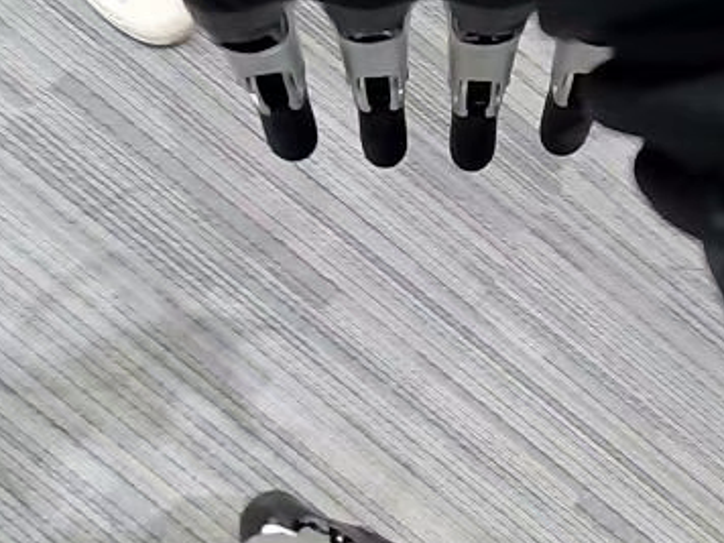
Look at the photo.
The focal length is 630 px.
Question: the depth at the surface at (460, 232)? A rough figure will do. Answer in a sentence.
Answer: From the lens, the surface at (460, 232) is about 68 centimetres away.

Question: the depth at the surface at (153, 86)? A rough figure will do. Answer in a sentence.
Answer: From the lens, the surface at (153, 86) is about 67 centimetres away.

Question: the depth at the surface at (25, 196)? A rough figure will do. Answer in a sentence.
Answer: From the lens, the surface at (25, 196) is about 62 centimetres away.

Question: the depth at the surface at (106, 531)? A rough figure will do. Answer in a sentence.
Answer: From the lens, the surface at (106, 531) is about 57 centimetres away.

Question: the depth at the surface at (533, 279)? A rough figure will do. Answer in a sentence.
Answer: From the lens, the surface at (533, 279) is about 69 centimetres away.

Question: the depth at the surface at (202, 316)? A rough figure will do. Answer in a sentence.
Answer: From the lens, the surface at (202, 316) is about 62 centimetres away.

